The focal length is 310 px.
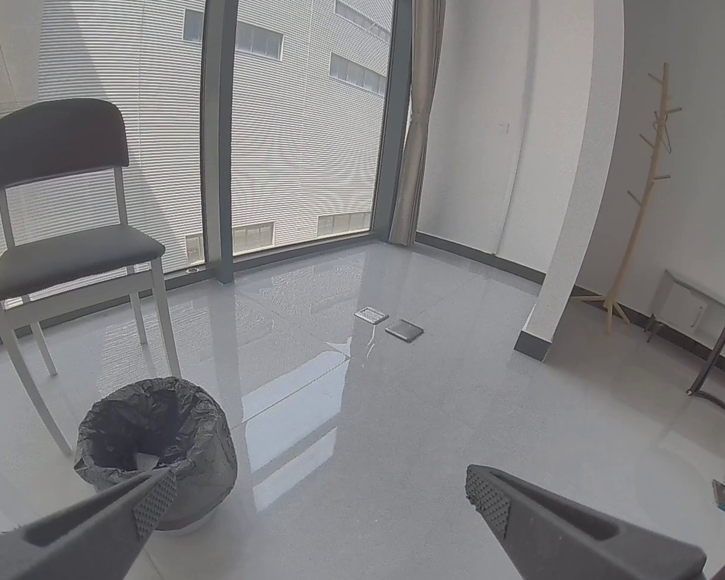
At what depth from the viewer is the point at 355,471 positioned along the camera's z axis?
2.082ft

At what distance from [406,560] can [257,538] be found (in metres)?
0.29

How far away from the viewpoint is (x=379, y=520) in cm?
53.0

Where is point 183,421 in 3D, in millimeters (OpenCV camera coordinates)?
(-321, 236, 465)

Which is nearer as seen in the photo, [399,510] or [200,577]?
[200,577]

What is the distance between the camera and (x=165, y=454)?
44.1 cm

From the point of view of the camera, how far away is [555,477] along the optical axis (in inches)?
24.87

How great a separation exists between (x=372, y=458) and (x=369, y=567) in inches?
10.19

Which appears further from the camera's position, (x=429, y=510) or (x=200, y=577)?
(x=429, y=510)

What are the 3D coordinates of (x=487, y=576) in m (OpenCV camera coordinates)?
(0.261, 0.525, 0.422)

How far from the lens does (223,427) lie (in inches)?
17.09

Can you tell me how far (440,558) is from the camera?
1.505 feet

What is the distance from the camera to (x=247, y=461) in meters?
0.62

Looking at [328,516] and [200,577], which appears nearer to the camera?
[200,577]

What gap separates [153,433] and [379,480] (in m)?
0.49

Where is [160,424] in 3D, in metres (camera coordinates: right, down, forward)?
(-0.363, 0.242, 0.451)

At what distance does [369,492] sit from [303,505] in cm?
14.8

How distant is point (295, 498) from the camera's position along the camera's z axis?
1.812 ft

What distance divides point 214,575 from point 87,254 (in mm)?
678

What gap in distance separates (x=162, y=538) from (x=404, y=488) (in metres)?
0.53

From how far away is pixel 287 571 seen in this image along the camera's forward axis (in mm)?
407
